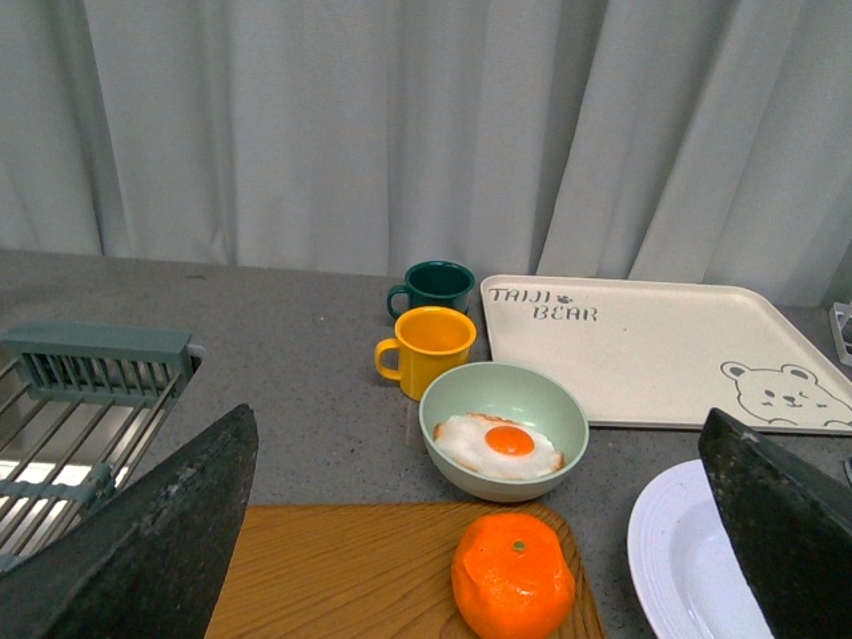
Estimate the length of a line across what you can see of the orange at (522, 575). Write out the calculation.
True size ≈ 7.2 cm
Edge pixels: (450, 575), (573, 575)
Size in the image = 573 − 450 = 123 px
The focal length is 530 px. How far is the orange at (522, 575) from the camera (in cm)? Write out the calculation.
Distance from the camera = focal length × true size / size in the image = 530 × 7.2 / 123 = 31.0 cm
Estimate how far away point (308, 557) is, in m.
0.364
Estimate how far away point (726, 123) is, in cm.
59.6
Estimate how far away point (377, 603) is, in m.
0.340
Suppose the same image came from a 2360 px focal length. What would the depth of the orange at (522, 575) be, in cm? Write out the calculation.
Distance from the camera = focal length × true size / size in the image = 2360 × 7.2 / 123 = 138.1 cm
